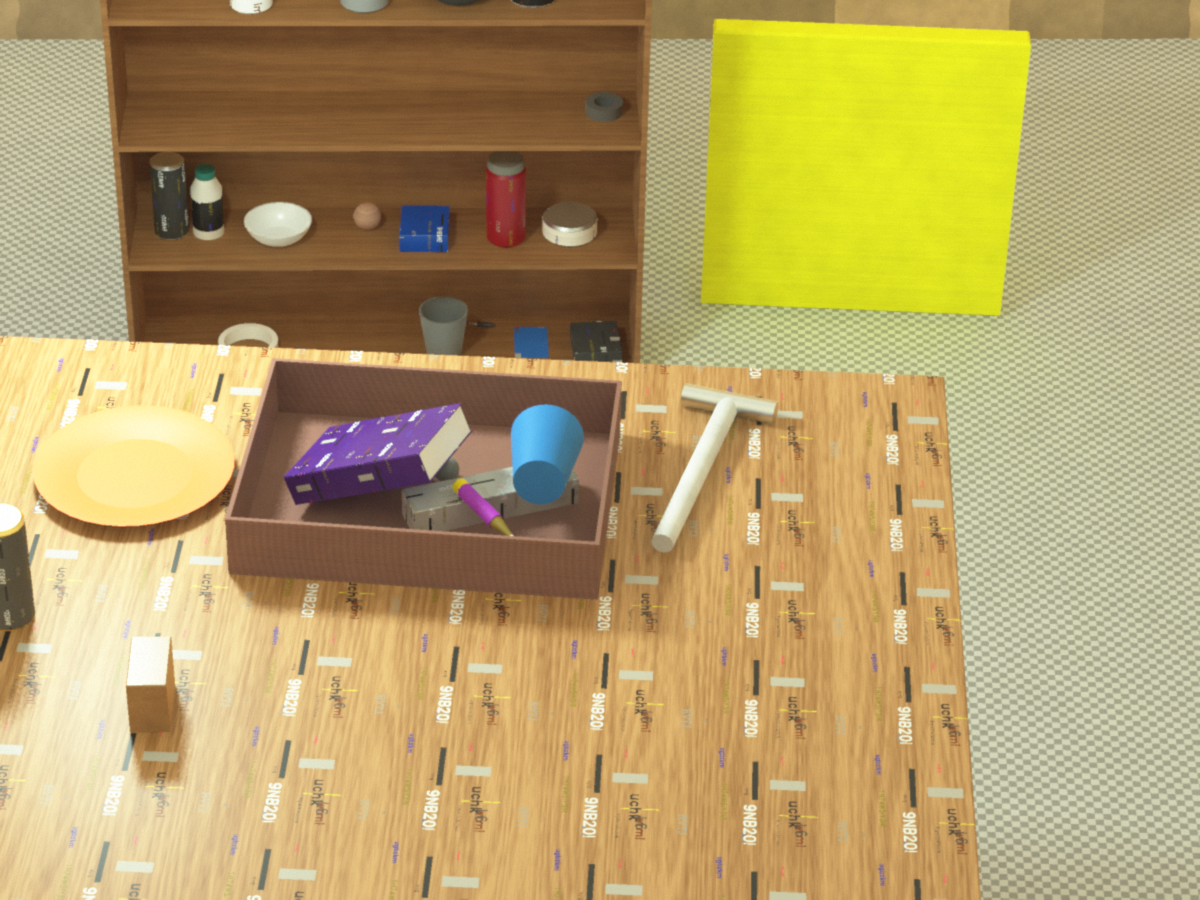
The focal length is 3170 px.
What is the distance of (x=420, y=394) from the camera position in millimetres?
3619

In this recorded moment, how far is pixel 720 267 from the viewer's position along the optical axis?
515.9cm

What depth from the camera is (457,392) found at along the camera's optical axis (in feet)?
11.853

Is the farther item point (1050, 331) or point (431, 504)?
point (1050, 331)

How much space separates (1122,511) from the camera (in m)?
4.782

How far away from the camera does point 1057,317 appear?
204.52 inches

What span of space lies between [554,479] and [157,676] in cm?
49.8

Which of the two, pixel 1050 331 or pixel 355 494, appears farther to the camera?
pixel 1050 331

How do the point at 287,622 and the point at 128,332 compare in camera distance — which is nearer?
the point at 287,622

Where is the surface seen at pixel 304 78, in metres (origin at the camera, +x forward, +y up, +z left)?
(4.862, 0.570, 0.453)

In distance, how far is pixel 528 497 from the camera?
3429 mm

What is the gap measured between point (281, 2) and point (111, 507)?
136.9 cm

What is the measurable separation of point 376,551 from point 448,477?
0.185 meters

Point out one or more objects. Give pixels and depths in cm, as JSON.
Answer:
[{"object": "plate", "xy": [133, 465], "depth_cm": 356.2}, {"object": "cup", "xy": [544, 452], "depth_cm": 341.3}]

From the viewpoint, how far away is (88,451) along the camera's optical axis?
357.9cm

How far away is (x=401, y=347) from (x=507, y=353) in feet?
0.559

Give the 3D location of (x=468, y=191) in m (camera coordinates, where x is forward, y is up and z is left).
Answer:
(4.995, 0.407, 0.207)

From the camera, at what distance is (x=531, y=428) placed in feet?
11.314
